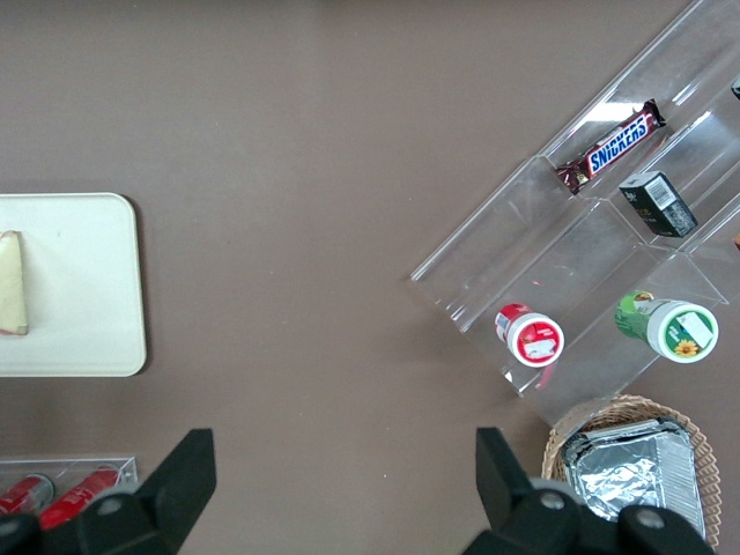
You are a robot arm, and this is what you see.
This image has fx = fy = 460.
Query: At what distance from the camera does the point at (482,205) appear?
Result: 599 mm
Query: Looking at this photo, what's the depth of the point at (349,205)?
Result: 609 mm
Query: distance from camera to the point at (212,473)?
Result: 137 mm
Query: Range to the point at (265,466)?
Result: 662 mm
Query: depth of the point at (311,82)
Result: 588 mm
